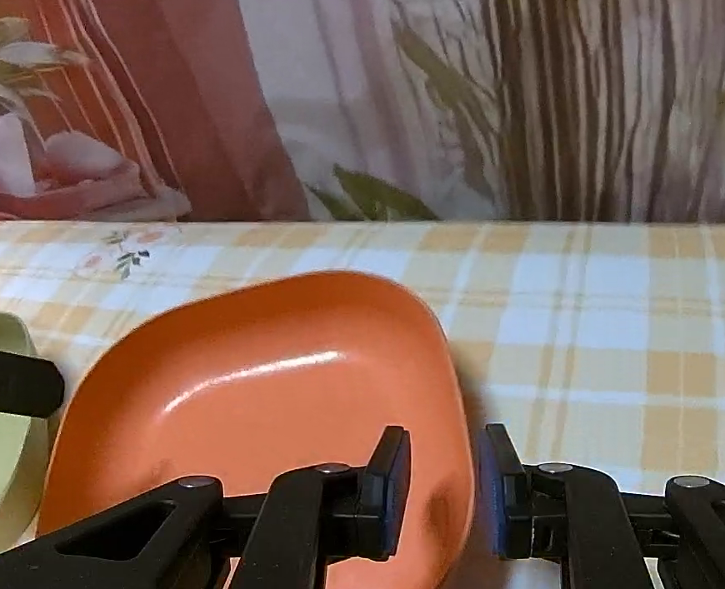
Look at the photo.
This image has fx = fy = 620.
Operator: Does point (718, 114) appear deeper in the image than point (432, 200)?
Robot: No
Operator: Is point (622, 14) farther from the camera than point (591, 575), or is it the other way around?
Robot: Point (622, 14)
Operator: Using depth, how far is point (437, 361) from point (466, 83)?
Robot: Around 171 millimetres
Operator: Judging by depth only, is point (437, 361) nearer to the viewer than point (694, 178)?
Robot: Yes
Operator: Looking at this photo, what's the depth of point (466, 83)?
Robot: Around 302 millimetres
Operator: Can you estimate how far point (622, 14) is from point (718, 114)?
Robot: Around 66 millimetres
